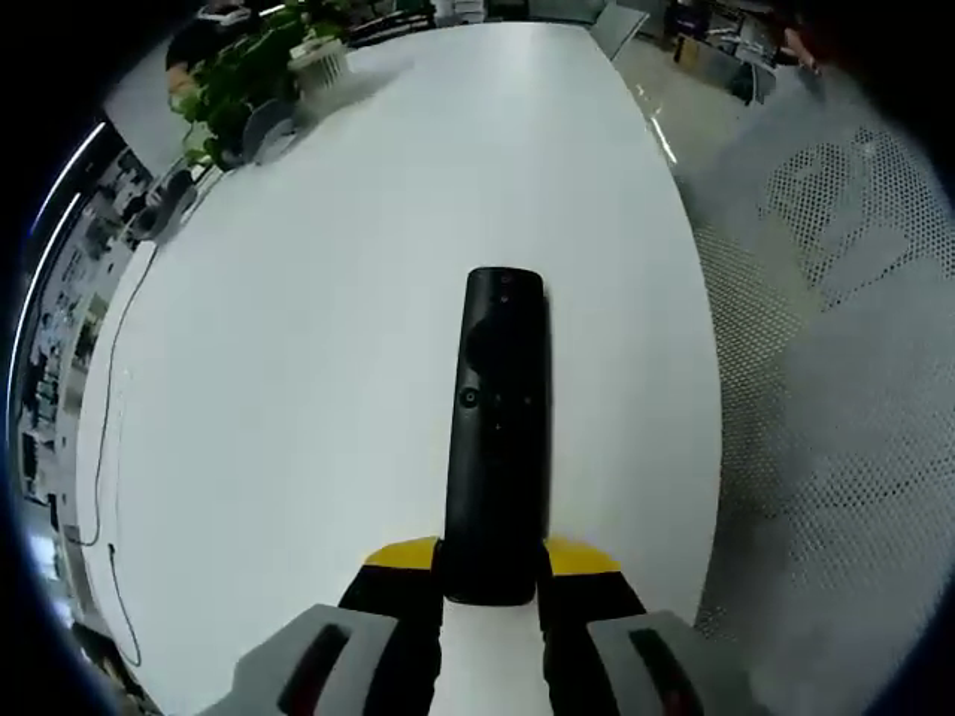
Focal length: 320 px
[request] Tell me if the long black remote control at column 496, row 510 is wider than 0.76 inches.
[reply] Yep.
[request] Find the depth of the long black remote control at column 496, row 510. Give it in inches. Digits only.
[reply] 4.3
